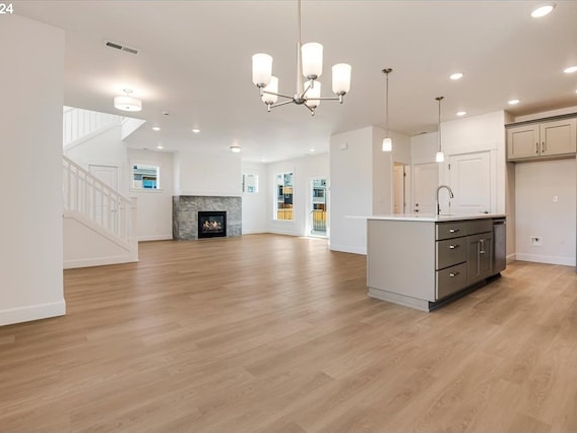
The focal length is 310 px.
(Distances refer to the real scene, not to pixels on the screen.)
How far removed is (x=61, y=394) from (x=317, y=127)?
608 cm

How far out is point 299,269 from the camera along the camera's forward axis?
17.2 ft

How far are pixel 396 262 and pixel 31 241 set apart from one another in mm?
3602

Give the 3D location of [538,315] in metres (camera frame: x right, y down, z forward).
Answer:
(2.45, 0.97, 3.01)

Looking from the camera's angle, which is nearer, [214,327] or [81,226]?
[214,327]

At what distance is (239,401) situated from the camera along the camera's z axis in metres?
1.69

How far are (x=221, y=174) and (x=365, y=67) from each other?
7571 millimetres

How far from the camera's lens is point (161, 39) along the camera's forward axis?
3.23 m

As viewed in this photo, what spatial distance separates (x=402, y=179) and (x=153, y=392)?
24.1 feet

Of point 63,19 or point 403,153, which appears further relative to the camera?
point 403,153

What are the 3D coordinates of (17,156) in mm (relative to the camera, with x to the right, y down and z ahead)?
(-2427, -542, 2816)

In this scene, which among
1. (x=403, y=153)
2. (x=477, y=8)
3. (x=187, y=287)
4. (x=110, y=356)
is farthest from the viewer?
(x=403, y=153)

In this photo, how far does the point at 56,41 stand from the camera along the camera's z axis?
3.05 metres

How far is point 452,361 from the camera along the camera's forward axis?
2133 millimetres

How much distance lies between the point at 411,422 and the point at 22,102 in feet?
12.7

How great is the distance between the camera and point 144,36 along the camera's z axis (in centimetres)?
318

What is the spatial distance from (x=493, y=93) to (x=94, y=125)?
9.29m

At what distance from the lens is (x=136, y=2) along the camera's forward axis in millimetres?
2646

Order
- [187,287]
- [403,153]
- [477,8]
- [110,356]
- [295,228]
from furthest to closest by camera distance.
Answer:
[295,228] > [403,153] > [187,287] > [477,8] > [110,356]

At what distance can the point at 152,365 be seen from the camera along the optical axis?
2087 mm

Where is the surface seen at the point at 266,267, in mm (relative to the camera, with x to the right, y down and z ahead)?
(-380, 896, 5442)

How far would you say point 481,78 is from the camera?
4165mm

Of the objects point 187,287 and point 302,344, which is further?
point 187,287
